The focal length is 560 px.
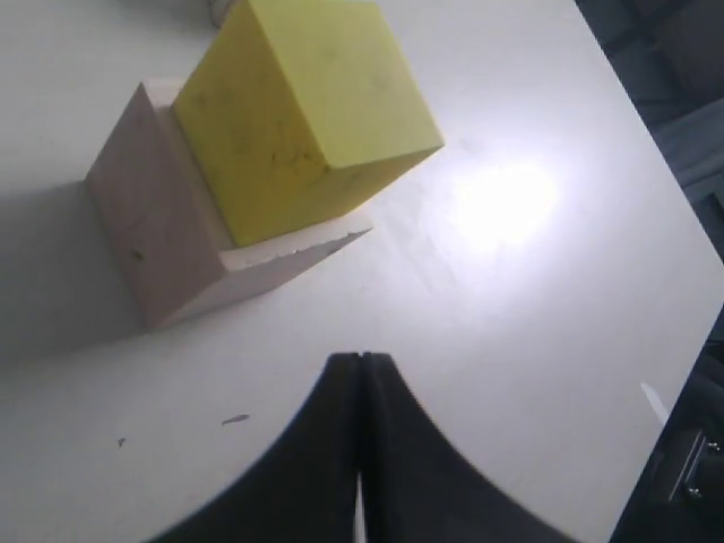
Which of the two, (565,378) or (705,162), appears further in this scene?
(705,162)

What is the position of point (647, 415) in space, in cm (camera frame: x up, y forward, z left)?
(-15.2, 50.4, -25.8)

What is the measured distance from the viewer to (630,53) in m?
2.77

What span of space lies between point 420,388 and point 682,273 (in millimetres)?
494

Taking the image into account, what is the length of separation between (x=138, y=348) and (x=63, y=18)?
173mm

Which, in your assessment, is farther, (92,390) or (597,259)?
(597,259)

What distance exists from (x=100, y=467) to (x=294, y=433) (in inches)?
6.98

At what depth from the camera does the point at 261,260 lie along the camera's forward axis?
8.18 inches

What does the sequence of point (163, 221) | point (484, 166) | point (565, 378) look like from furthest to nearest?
point (484, 166) → point (565, 378) → point (163, 221)

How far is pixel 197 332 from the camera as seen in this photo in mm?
268

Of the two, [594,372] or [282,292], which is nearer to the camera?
[282,292]

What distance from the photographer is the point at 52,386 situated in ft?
0.73

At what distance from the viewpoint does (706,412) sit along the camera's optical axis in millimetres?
631

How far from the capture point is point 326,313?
0.32 meters

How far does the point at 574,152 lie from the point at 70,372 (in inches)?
21.72

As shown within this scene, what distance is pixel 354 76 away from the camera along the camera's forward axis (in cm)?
18.2

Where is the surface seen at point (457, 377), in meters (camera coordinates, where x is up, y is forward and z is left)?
(-0.087, 0.369, -0.065)

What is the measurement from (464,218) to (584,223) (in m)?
0.19

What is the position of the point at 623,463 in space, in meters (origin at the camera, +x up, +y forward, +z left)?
(-0.175, 0.453, -0.212)

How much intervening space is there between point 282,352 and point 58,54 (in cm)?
18.5

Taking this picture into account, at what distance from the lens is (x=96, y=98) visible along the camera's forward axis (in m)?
0.28

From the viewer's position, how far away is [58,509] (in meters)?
0.21

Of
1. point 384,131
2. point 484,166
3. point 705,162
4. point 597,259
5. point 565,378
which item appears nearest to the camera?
point 384,131
